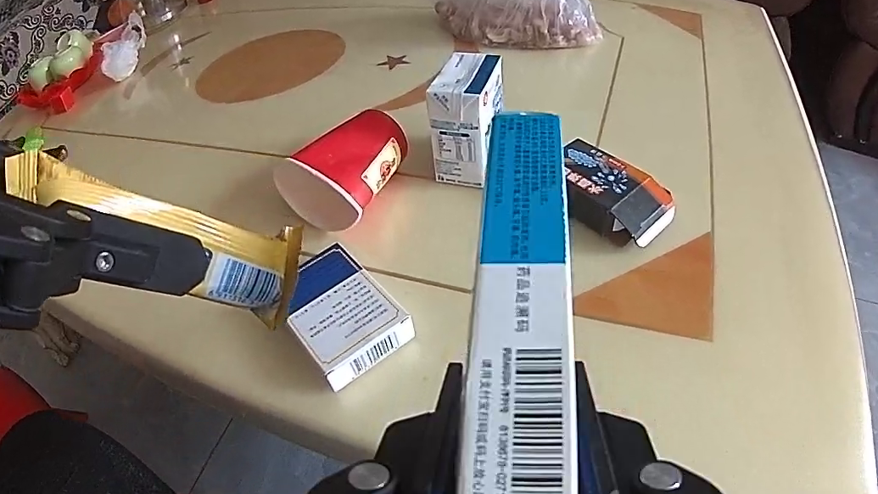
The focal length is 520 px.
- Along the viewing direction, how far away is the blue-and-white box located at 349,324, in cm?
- 28.8 cm
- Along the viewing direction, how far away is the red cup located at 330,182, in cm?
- 33.1 cm
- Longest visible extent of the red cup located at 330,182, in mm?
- 102 mm
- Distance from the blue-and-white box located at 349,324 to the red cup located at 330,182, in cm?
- 10.1 cm
